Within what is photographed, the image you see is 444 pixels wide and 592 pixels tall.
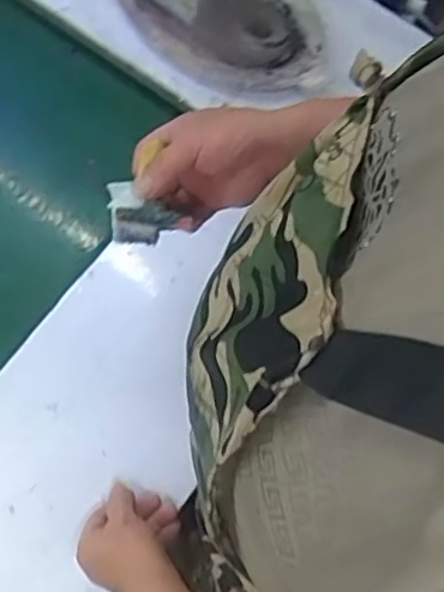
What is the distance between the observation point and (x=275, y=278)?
361 millimetres

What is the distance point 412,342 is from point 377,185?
0.105 meters

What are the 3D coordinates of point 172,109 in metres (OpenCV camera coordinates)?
(-0.064, -0.233, 0.891)

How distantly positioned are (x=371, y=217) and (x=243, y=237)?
156 millimetres

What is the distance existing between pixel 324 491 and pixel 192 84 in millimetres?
699

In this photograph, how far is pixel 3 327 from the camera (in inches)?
33.80

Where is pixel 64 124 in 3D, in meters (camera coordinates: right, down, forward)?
(-0.204, -0.221, 0.900)

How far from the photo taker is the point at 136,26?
0.884 metres

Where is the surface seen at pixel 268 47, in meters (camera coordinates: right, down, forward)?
(0.053, -0.293, 0.854)

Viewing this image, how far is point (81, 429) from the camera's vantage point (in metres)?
0.738

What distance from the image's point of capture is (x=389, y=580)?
0.216m

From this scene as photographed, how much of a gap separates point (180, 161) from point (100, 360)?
28.7 cm

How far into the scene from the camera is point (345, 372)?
252mm

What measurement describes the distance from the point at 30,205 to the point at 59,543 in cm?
42.3

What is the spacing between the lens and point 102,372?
757mm

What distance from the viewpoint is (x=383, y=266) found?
0.860ft

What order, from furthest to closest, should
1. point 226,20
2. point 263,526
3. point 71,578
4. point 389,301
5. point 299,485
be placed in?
point 226,20 > point 71,578 > point 263,526 > point 299,485 > point 389,301

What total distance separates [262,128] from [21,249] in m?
0.439

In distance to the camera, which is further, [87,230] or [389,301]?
[87,230]

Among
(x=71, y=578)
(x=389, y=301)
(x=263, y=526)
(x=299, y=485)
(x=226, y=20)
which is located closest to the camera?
(x=389, y=301)

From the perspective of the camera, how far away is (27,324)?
864 millimetres

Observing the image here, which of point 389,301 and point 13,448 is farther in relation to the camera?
point 13,448
